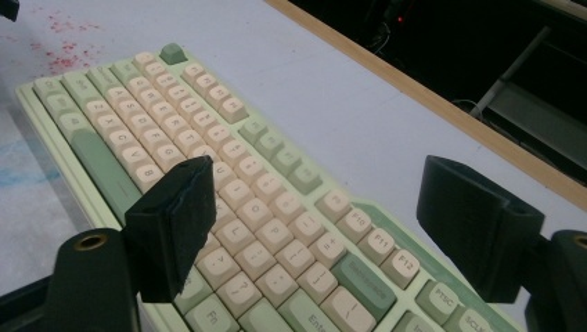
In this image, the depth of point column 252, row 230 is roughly 185 millimeters.
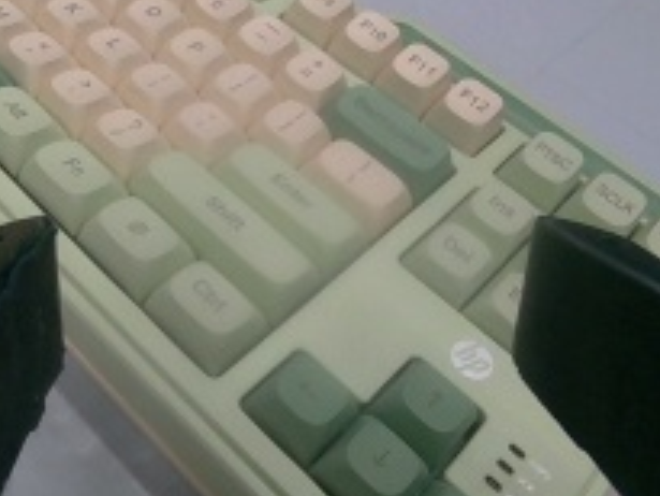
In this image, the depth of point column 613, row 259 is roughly 86 millimeters.
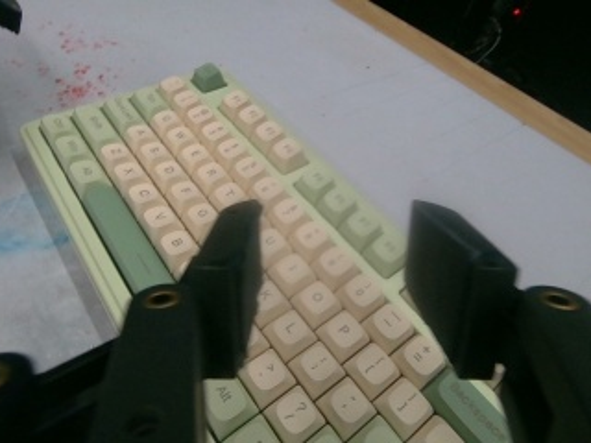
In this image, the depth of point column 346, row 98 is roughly 357 millimeters.
